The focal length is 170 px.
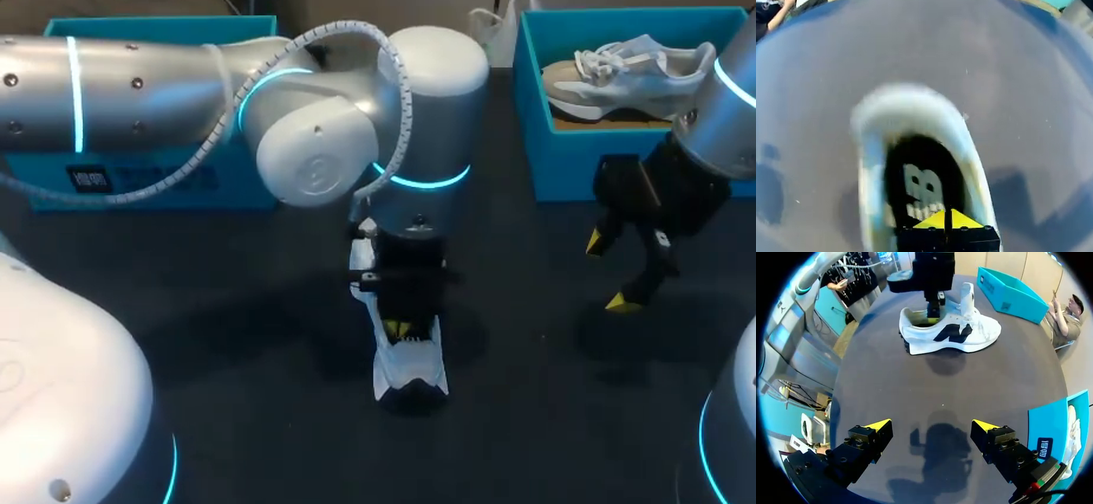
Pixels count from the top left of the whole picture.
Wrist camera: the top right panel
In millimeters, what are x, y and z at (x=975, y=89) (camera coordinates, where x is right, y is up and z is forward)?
(57, 44, 184)

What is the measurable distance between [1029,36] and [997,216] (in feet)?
0.904

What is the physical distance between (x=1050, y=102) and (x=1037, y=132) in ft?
0.174

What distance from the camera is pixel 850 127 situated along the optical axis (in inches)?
7.15

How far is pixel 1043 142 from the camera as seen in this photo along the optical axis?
16.5 centimetres

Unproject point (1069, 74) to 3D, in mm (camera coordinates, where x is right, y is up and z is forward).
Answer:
(234, 98, 187)

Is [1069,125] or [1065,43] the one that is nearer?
[1069,125]

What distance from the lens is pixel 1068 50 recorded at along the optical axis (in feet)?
0.657

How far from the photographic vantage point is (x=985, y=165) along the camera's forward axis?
164 millimetres

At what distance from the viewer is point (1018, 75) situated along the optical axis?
0.614ft

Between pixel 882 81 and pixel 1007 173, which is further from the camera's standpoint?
pixel 882 81

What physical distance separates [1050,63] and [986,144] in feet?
0.584

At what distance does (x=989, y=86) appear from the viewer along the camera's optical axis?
7.26 inches

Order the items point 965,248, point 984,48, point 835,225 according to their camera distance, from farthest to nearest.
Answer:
point 984,48
point 835,225
point 965,248

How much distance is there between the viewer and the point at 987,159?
0.165 metres

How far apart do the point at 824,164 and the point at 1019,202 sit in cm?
23.6

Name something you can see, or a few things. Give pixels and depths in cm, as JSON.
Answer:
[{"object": "dark insole", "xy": [915, 182], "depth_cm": 11.6}]

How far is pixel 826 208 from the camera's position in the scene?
0.531 ft
